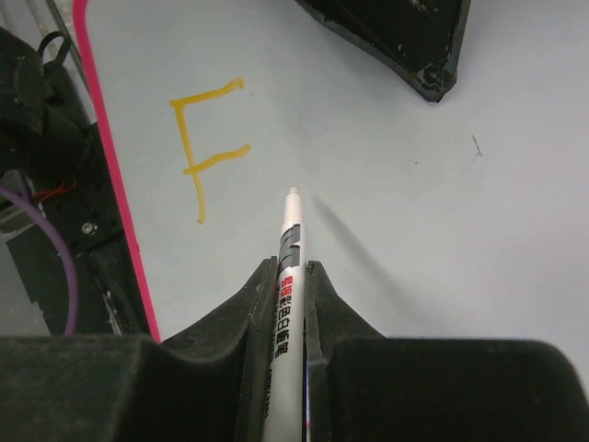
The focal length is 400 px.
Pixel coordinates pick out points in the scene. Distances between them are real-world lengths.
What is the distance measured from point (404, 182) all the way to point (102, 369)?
0.577 ft

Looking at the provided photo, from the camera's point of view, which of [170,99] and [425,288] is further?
[425,288]

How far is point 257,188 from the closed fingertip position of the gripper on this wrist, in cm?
6.6

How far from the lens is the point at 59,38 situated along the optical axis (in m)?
0.420

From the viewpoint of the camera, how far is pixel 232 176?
7.93 inches

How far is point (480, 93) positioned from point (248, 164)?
0.361 feet

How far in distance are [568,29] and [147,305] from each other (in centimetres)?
26.2

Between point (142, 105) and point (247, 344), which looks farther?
point (142, 105)

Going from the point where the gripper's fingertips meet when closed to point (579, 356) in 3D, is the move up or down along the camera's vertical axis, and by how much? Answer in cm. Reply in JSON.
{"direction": "down", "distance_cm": 6.3}

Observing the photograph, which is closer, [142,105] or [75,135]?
[142,105]

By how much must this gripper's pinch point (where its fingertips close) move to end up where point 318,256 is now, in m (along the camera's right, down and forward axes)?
(0.014, 0.001, 0.069)

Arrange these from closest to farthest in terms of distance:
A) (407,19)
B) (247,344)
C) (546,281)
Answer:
1. (247,344)
2. (407,19)
3. (546,281)

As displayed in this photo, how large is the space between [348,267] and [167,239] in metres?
0.103

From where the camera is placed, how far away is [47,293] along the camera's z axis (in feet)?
1.196

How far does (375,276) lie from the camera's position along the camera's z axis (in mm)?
221

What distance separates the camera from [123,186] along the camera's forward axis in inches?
8.53

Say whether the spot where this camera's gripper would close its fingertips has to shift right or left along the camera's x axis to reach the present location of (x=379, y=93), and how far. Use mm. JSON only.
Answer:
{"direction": "right", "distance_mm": 38}

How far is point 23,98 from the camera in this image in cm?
27.6

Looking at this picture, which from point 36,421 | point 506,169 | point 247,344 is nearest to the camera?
point 36,421

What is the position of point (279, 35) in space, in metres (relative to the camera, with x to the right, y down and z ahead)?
(-0.006, -0.077, 0.166)

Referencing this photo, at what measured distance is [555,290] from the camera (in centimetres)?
21.1

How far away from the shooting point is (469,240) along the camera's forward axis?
0.203 m

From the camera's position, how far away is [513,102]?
6.63 inches

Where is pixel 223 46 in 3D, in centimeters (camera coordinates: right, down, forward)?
(-3.0, -7.5, 17.1)

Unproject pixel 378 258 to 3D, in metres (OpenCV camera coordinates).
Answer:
(0.046, 0.020, 0.215)

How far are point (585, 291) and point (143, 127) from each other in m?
0.245

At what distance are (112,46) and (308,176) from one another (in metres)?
0.105
